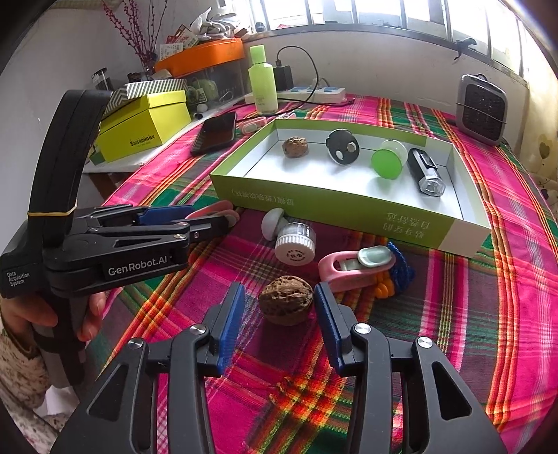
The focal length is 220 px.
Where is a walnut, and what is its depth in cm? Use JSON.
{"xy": [285, 301], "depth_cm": 10.9}
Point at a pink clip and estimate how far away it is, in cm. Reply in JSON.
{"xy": [341, 281], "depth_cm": 12.0}
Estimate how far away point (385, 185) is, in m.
0.191
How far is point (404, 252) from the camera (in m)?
0.141
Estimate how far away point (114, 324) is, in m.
0.136
